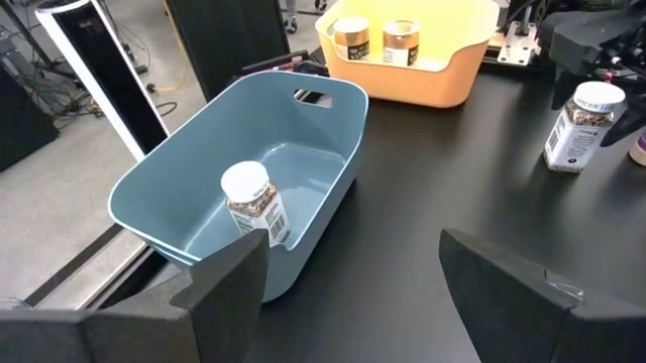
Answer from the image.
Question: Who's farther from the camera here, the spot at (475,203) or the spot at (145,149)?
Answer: spot at (145,149)

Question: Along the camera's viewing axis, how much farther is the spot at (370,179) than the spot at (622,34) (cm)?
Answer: 17.3

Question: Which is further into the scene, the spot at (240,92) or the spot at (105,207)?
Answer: spot at (105,207)

